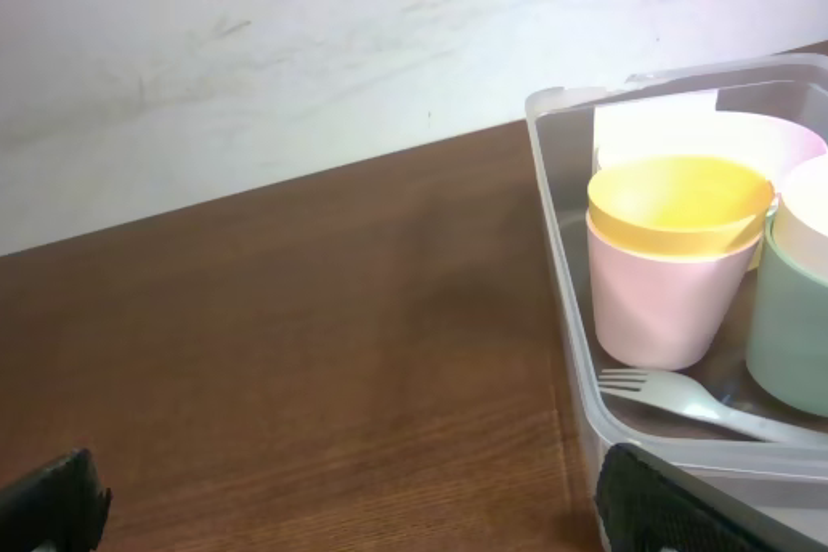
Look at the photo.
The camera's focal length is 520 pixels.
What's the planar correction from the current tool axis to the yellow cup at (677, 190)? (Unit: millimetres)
165 mm to the right / 1 mm up.
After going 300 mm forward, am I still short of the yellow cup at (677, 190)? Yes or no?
No.
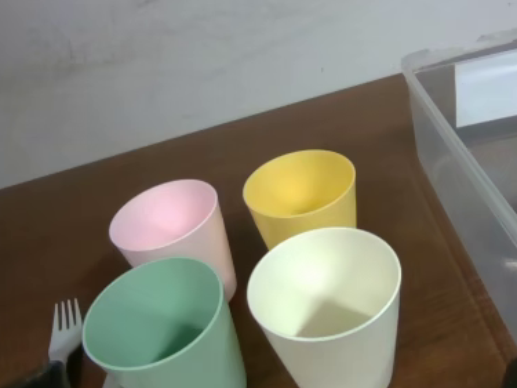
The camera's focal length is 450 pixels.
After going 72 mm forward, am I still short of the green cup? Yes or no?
Yes.
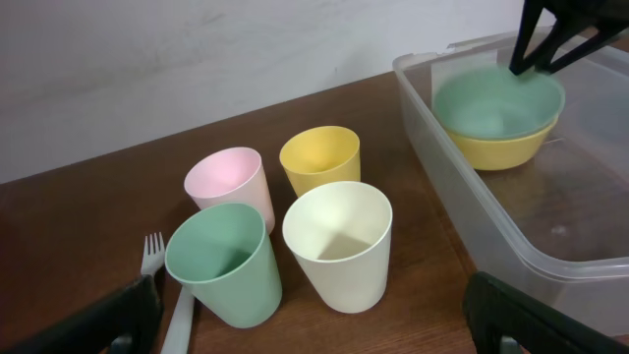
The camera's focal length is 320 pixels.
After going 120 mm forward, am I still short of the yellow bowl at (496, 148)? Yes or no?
Yes.
